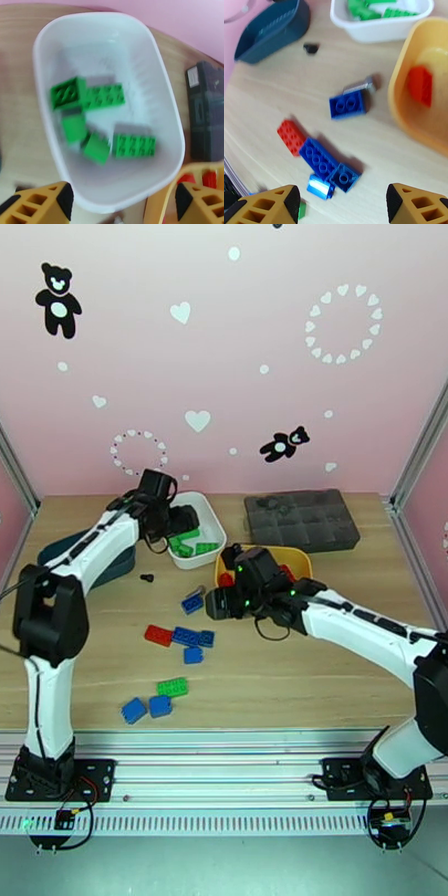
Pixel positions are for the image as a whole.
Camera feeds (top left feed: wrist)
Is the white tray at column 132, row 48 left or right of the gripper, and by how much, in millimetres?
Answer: right: 15 mm
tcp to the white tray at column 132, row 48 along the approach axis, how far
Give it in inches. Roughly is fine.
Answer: 8 in
